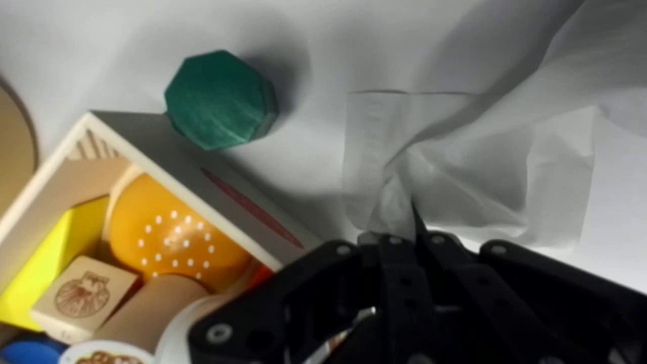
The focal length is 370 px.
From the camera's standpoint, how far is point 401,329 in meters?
0.078

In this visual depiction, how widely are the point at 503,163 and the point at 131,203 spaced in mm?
174

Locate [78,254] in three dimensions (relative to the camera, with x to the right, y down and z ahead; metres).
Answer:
(-0.113, 0.032, 0.169)

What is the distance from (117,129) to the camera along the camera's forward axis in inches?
5.01

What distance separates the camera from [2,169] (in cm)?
16.3

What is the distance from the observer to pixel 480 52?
0.174 metres

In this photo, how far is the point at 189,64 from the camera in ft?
0.431

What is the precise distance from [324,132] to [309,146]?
1.0 cm

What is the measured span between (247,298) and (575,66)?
6.62 inches

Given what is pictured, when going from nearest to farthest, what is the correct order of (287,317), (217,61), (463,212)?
(287,317) < (217,61) < (463,212)

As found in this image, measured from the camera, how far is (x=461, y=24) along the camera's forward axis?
0.561 feet

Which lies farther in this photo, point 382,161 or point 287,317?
point 382,161

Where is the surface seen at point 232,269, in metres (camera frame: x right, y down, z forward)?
(-0.043, 0.040, 0.171)

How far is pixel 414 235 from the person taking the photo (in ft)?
0.443

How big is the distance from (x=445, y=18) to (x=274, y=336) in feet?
0.508

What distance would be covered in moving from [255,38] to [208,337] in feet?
0.443

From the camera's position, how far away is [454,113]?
6.97 inches

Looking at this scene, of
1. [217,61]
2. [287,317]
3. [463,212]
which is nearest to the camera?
[287,317]

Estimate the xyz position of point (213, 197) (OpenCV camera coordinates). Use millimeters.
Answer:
(-41, 5, 136)

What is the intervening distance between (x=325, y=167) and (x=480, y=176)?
73mm

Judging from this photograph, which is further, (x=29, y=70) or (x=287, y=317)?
(x=29, y=70)

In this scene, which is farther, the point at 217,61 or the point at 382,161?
the point at 382,161

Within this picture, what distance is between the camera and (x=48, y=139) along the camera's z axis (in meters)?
0.181
